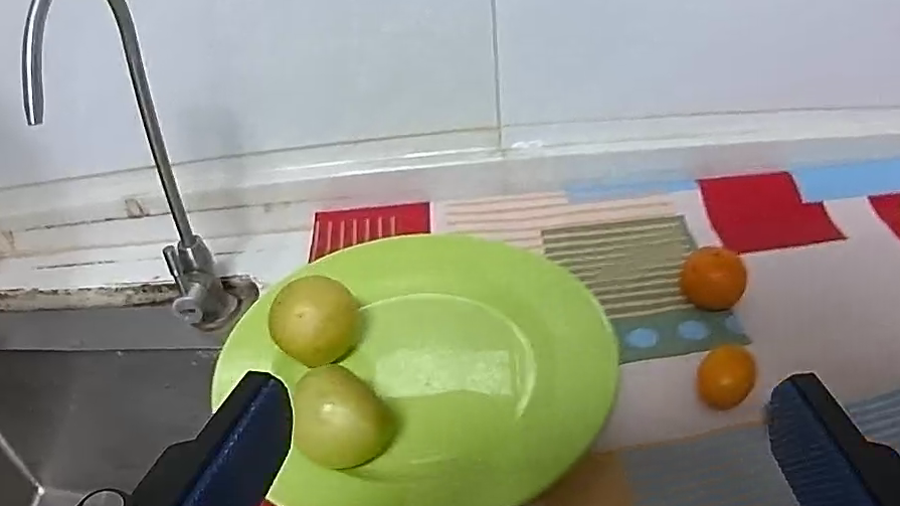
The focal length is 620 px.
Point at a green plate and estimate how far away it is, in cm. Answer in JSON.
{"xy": [495, 360], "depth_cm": 33.1}
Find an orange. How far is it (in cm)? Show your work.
Pixel: (713, 279)
Edges: (712, 246), (712, 310)
Size in the image = 310 - 246 = 64 px
True size ~ 3.8 cm
Distance = focal length * true size / size in the image = 620 * 3.8 / 64 = 36.8 cm
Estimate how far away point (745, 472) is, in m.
0.267
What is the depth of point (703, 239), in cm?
43.1
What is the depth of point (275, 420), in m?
0.103
